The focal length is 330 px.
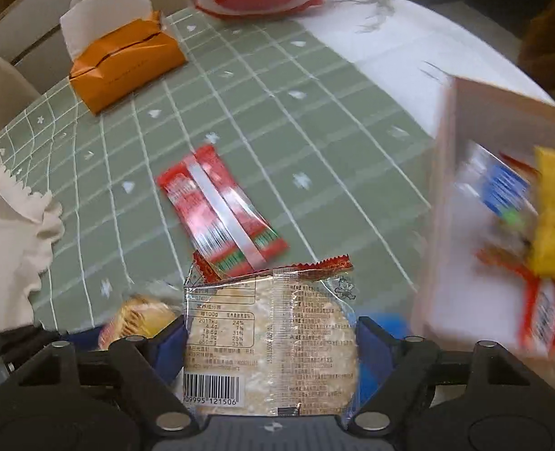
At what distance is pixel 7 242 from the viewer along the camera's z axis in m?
0.290

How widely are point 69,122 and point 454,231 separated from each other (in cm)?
52.1

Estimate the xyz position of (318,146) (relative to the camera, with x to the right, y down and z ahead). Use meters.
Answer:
(0.037, -0.071, 0.296)

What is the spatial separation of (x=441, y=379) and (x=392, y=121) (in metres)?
0.266

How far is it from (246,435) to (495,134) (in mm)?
284

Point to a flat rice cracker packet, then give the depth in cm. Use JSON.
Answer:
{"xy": [269, 344], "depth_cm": 12.2}

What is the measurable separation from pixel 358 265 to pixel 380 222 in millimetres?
39

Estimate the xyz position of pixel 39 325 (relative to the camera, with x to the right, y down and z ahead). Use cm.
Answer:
(-19.4, 7.9, 21.6)

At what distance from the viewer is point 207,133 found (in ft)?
1.104

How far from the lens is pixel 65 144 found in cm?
40.2

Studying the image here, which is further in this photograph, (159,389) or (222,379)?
(222,379)

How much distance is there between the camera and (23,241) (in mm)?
307

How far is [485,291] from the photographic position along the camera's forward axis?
0.660 ft

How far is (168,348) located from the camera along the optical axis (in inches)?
4.23

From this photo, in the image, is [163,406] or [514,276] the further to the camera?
[514,276]

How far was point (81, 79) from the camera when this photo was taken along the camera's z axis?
0.365 m

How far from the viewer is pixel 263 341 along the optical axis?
0.123 m

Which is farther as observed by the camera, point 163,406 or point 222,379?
point 222,379
